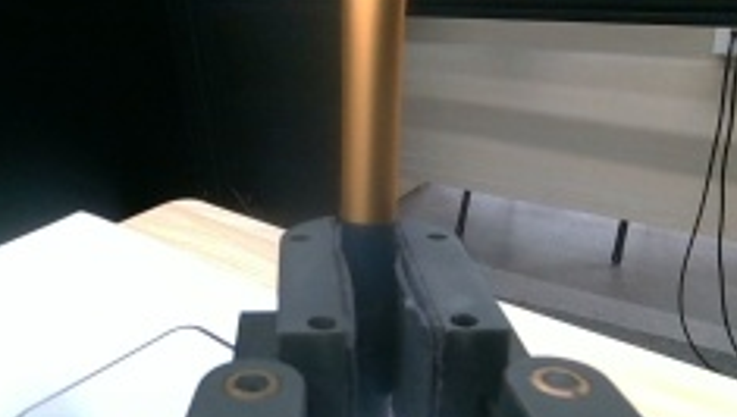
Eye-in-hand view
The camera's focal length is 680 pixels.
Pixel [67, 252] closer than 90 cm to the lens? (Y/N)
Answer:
Y
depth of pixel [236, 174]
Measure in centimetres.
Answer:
About 151.2 cm.
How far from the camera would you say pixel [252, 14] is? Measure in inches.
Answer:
The camera is 52.3 in from pixel [252, 14].
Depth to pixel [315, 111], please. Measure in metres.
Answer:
1.310 m or so.
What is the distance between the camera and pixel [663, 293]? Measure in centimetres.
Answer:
I'd say 157.9 cm.
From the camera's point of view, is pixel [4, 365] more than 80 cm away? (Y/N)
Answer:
N
